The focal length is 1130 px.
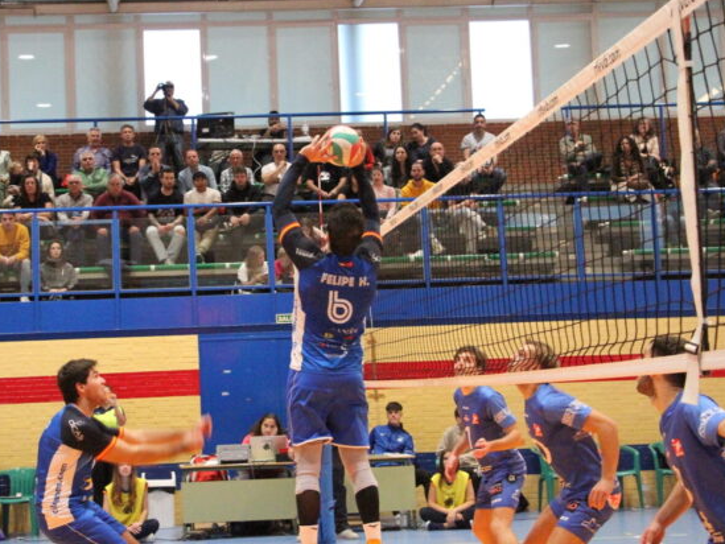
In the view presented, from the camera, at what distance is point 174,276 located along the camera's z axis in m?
17.0

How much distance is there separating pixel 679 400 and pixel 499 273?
944 centimetres

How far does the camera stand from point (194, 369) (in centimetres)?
1733

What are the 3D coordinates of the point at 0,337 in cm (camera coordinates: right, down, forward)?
(-542, 98, 1688)

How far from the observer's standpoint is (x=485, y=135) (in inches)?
866

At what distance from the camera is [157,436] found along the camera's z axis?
21.6 ft

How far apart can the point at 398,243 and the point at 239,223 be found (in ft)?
8.69

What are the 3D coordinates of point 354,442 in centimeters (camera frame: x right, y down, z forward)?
(-5, 108, 716)

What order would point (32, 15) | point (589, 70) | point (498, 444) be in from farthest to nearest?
point (32, 15)
point (498, 444)
point (589, 70)

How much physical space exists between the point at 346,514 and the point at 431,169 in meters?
6.52

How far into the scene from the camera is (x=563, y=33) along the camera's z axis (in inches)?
1021

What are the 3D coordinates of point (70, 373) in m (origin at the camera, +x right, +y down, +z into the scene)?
(-1.92, 0.66, 7.43)

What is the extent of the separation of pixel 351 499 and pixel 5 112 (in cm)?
1315

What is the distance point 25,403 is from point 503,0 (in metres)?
14.5

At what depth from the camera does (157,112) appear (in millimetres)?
22861

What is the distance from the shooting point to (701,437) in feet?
17.1

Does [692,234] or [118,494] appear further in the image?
[118,494]

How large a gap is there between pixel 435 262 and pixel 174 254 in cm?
408

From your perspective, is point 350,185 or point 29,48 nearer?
point 350,185

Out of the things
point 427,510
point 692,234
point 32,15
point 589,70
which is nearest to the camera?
point 692,234

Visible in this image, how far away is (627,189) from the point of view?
13.0m

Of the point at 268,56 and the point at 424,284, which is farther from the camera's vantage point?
the point at 268,56

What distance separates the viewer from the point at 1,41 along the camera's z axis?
80.2ft
